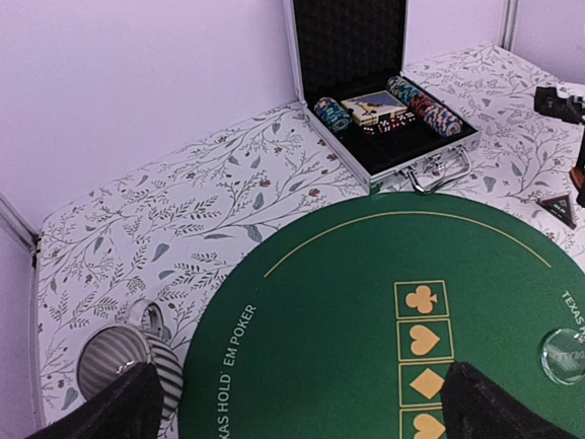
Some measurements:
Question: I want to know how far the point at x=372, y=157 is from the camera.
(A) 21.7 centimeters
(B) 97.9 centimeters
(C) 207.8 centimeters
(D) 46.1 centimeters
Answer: D

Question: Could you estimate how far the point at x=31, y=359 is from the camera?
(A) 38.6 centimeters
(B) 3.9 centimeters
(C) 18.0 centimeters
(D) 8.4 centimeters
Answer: A

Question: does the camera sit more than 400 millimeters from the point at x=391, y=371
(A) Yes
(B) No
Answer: B

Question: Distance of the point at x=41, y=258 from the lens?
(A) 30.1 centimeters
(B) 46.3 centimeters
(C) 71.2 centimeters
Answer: B

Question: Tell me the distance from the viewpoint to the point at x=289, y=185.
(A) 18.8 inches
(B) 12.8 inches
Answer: A

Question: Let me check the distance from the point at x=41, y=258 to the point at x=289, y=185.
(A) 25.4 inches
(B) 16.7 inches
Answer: B

